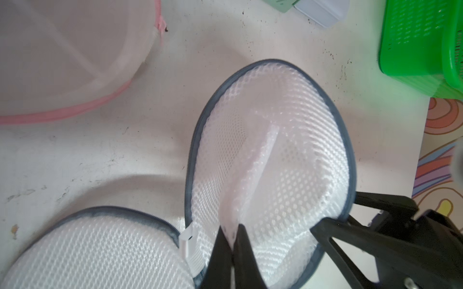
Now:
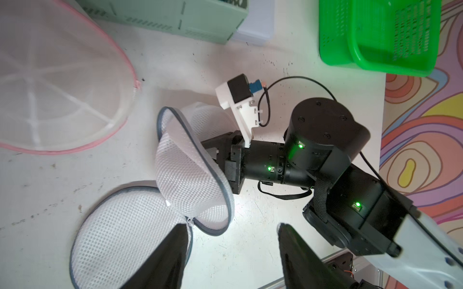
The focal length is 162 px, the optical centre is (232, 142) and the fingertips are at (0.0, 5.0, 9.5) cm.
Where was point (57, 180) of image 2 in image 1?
out of view
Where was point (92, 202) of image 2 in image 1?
[42, 220]
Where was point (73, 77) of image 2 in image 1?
out of view
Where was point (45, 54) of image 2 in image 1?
out of view
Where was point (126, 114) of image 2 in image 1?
[132, 72]
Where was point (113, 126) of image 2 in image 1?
[104, 86]
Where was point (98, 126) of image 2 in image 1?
[75, 81]
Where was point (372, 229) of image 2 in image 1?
out of view
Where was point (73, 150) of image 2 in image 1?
[15, 120]
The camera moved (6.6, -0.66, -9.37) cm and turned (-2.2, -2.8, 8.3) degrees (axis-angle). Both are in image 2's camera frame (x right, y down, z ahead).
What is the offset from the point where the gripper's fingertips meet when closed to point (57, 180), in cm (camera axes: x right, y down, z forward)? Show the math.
In image 1: out of view, so can't triangulate
Depth ≈ 21.3 cm
Right of the camera ≈ -23.2 cm
Down from the camera ≈ 4.8 cm
Offset = (right, down, depth) − fingertips = (-23.2, 4.8, 21.3) − (0.0, 5.0, 9.5) = (-23.2, -0.2, 11.8) cm
Between the fingers? no
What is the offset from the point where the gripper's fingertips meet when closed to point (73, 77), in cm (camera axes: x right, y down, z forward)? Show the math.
In image 1: out of view, so can't triangulate
Depth ≈ 16.5 cm
Right of the camera ≈ -16.3 cm
Down from the camera ≈ -6.2 cm
Offset = (right, down, depth) − fingertips = (-16.3, -6.2, 16.5) − (0.0, 5.0, 9.5) = (-16.3, -11.2, 7.0) cm
Between the fingers? no
